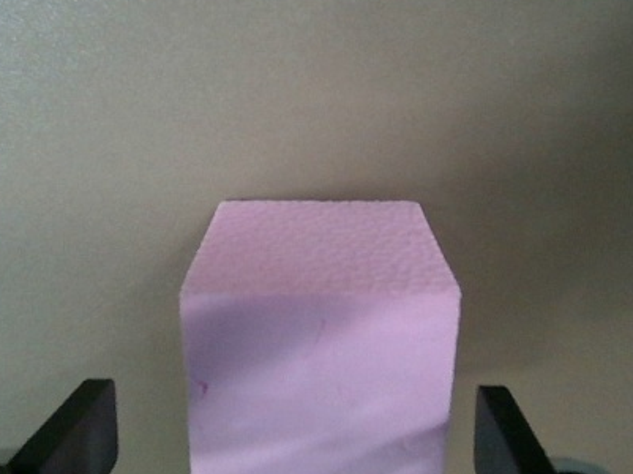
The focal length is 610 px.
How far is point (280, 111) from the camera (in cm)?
17.6
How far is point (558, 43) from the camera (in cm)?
17.3
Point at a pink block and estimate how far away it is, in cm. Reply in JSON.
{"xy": [321, 305], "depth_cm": 12.8}
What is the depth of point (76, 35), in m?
0.168
